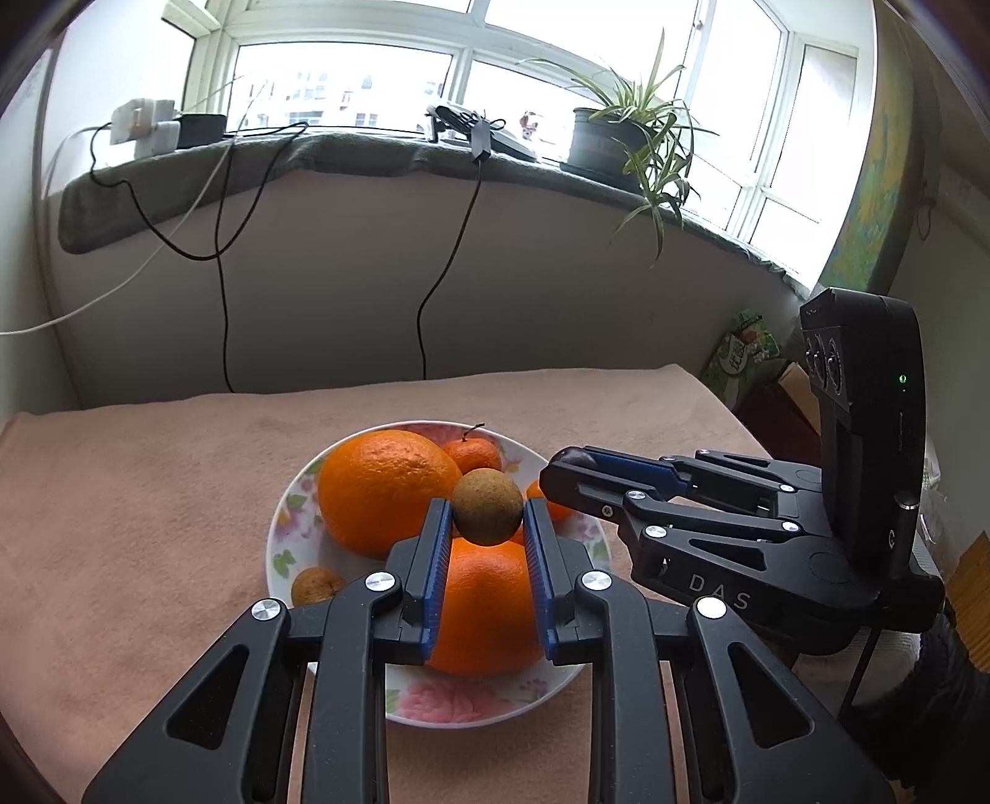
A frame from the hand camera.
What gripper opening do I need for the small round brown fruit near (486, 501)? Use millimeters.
23 mm
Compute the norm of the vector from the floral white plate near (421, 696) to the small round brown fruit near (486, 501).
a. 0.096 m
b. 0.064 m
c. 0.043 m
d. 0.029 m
a
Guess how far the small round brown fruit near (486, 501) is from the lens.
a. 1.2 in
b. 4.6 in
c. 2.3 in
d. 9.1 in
b
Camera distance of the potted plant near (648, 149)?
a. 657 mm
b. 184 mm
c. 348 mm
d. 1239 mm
c
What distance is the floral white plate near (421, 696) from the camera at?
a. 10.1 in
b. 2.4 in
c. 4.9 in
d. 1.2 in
c
